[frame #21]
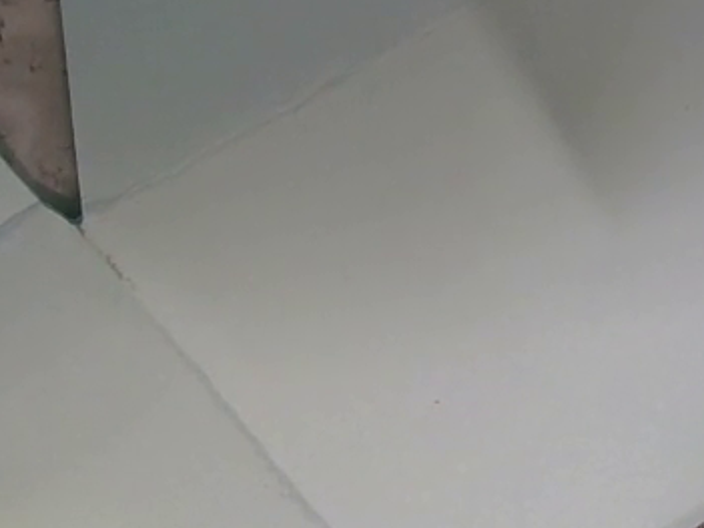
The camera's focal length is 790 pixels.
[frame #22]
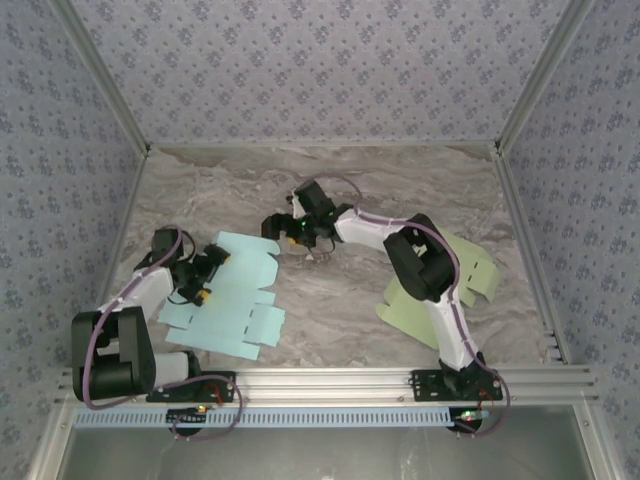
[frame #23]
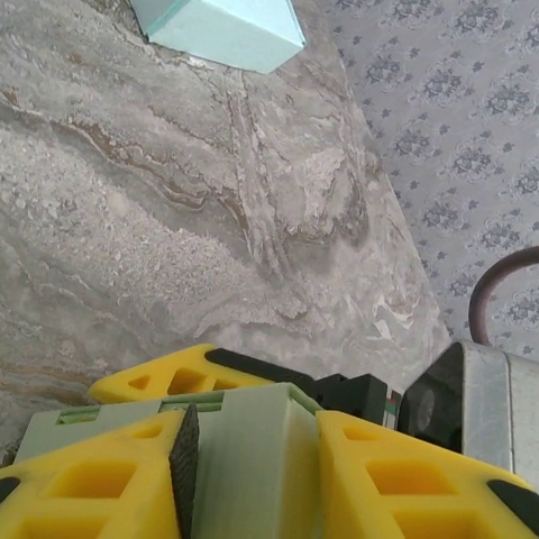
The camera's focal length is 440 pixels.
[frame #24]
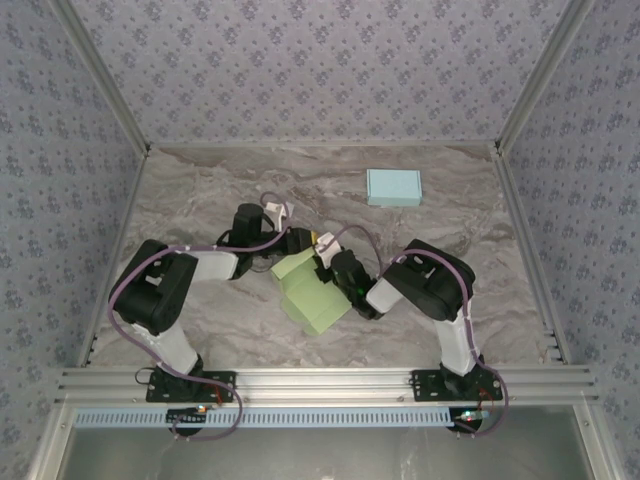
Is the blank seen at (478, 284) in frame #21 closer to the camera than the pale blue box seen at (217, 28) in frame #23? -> Yes
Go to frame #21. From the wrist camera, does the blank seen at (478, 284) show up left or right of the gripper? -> Right
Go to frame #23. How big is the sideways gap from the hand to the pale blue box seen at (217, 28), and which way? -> 2.1 cm left
